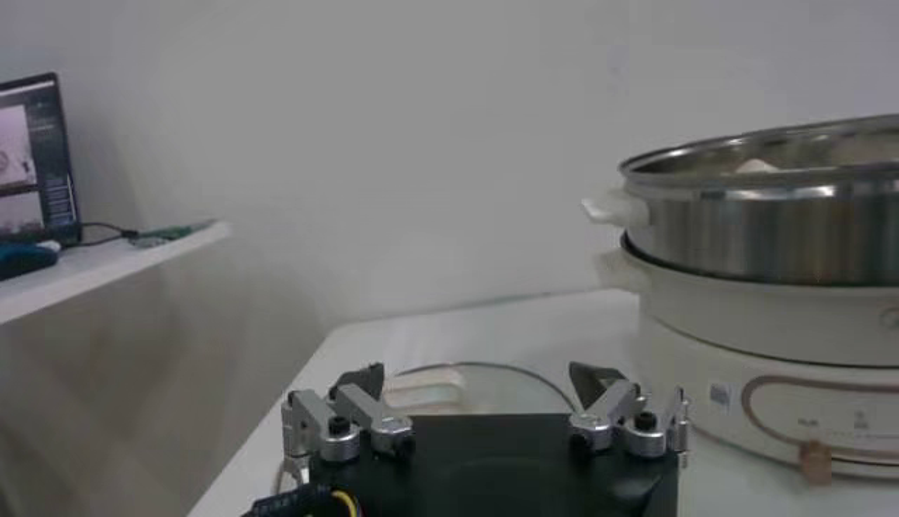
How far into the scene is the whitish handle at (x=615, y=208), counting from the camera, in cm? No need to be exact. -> Roughly 38 cm
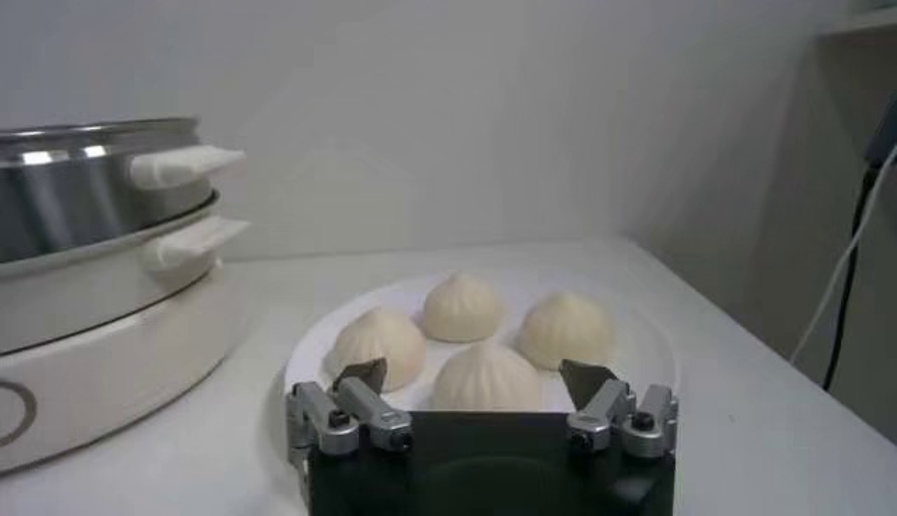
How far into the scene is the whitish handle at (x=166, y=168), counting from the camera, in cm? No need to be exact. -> Roughly 32 cm
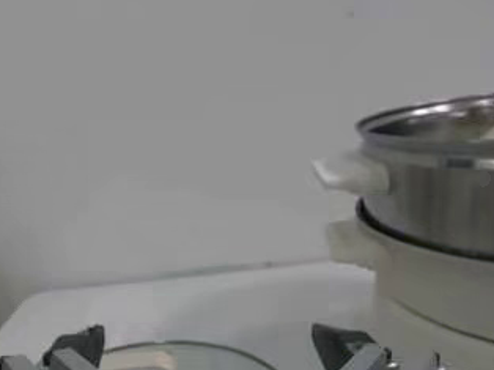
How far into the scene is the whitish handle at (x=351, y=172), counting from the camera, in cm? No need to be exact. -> Roughly 38 cm
